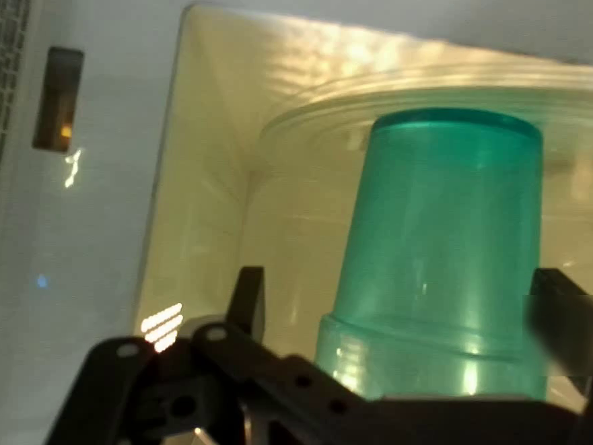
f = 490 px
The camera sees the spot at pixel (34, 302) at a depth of 13 centimetres.
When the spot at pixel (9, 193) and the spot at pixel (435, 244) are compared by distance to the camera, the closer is the spot at pixel (9, 193).
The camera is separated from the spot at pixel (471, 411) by 9 centimetres.
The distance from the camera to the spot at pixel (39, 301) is 13 centimetres.
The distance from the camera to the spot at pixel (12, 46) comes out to 12 centimetres.
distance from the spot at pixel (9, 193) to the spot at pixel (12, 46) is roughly 4 centimetres
